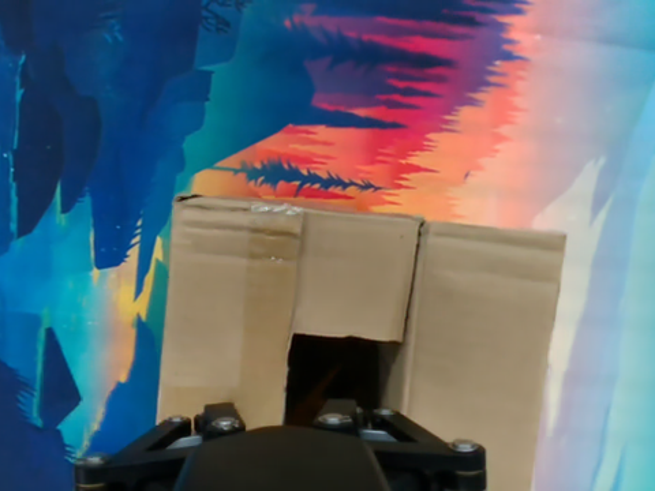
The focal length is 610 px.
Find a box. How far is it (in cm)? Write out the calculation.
Location: (437, 288)
Edges: (165, 319), (546, 364)
Span in the image = √((546 − 165)² + (364 − 319)²) = 384 px
True span ≈ 14.4 cm
Distance from the camera = focal length × true span / span in the image = 610 × 14.4 / 384 = 22.9 cm
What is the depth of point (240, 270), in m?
0.229
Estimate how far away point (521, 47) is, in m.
0.397
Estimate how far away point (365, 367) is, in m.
0.389
